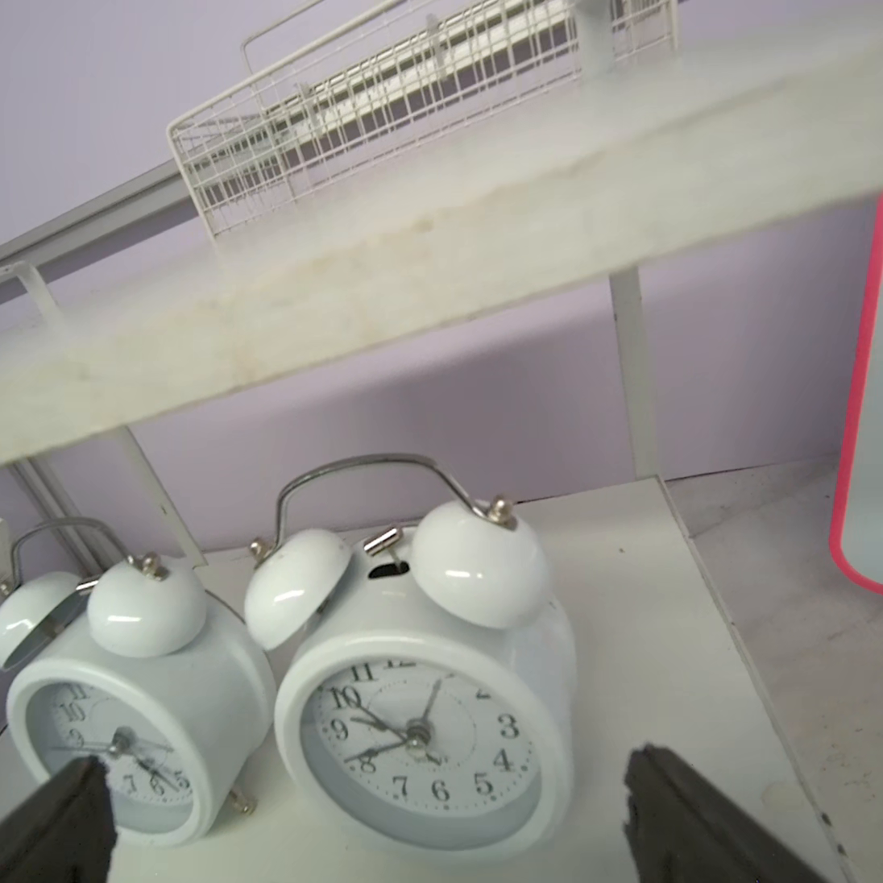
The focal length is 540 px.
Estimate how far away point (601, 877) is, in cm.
15.2
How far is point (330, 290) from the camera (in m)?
0.06
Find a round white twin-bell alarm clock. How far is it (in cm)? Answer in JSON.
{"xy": [140, 686], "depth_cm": 16.6}
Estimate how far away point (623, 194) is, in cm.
5.1
